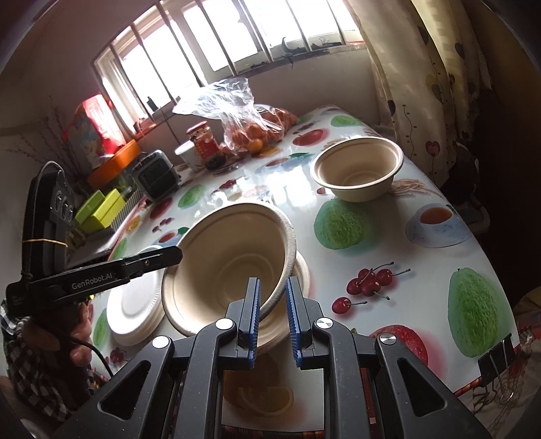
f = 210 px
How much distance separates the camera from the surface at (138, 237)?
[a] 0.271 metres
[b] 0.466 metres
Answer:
[b] 0.466 metres
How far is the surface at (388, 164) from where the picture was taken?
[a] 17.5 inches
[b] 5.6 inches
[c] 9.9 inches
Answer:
[c] 9.9 inches
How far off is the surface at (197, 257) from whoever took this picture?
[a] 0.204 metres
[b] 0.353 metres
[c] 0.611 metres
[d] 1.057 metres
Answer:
[a] 0.204 metres
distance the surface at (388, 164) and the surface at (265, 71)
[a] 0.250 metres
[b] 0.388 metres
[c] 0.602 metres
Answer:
[c] 0.602 metres
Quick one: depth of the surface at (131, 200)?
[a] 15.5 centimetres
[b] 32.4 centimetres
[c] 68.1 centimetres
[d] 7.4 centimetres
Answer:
[c] 68.1 centimetres
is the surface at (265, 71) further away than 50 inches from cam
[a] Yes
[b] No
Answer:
[b] No
